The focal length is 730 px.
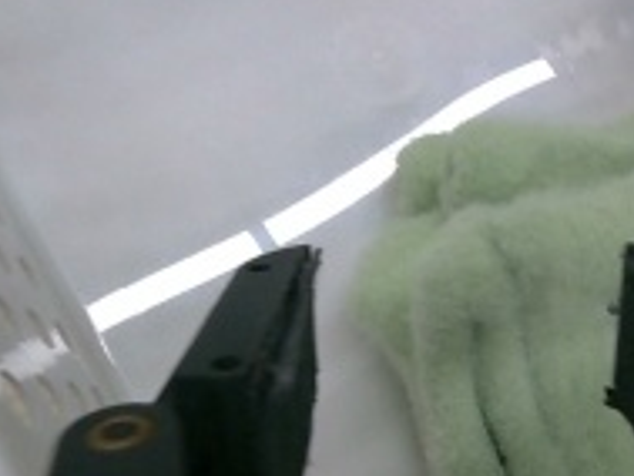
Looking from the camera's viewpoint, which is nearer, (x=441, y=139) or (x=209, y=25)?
(x=441, y=139)

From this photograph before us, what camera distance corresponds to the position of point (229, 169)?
0.617 feet

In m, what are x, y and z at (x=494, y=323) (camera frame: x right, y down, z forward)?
(0.032, 0.015, 0.126)

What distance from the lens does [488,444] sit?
0.130 meters

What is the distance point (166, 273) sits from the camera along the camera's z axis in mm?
180

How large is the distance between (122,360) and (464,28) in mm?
126

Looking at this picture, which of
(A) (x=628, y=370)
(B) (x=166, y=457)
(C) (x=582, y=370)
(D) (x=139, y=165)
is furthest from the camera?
(D) (x=139, y=165)

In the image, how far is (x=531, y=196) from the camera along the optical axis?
0.138 meters

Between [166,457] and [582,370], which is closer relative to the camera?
[166,457]

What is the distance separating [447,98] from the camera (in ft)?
0.646

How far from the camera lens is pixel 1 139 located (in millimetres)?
185

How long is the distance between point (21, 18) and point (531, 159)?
0.433ft

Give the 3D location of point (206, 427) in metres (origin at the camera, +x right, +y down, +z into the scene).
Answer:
(-0.010, 0.018, 0.071)

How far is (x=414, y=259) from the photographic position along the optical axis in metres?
0.140

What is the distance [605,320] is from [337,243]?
0.075 metres

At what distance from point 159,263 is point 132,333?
0.058 feet

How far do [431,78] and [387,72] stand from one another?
1.2 centimetres

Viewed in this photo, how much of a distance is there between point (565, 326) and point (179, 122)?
0.361 feet

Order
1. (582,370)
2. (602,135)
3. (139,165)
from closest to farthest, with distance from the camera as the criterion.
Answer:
(582,370) → (602,135) → (139,165)

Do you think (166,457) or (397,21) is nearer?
(166,457)

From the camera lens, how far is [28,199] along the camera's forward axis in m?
0.182

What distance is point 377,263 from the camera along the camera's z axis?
5.96 inches

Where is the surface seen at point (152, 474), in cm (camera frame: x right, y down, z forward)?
(-1.3, 2.0, 6.3)
